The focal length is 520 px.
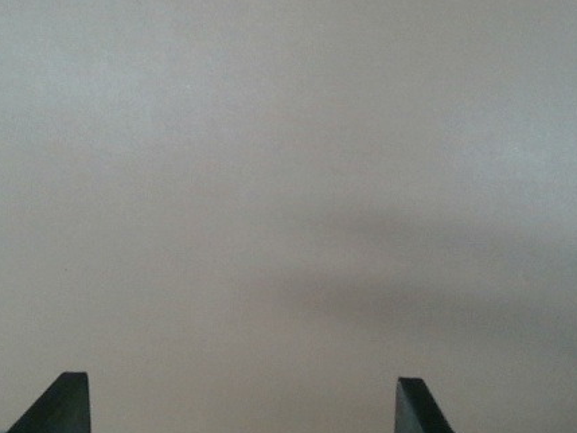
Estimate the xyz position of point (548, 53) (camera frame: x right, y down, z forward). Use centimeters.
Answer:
(29.9, -18.9, 60.2)

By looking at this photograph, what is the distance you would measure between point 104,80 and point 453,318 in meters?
0.498

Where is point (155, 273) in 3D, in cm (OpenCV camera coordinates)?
(-15.8, 6.7, 61.4)

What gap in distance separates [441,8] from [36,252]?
1.791ft

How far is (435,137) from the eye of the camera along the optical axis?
609 millimetres

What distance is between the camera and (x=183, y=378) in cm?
63.3

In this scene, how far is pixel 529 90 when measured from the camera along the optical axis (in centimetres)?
60.7

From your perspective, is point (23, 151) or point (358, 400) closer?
point (23, 151)

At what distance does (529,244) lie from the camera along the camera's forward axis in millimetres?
631

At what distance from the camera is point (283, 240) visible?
0.616m

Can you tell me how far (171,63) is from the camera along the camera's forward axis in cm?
58.3

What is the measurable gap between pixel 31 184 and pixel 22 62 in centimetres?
13.8

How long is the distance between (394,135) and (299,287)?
0.210m

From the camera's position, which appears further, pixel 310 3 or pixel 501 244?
pixel 501 244

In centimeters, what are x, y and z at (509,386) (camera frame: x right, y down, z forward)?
(27.4, 21.1, 65.4)

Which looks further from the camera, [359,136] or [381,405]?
[381,405]

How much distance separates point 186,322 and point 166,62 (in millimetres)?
304

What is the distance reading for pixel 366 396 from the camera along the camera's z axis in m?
0.647

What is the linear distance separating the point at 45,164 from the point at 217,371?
0.318 meters

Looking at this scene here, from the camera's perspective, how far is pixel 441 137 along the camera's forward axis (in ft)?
1.998

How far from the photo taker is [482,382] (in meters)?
0.651
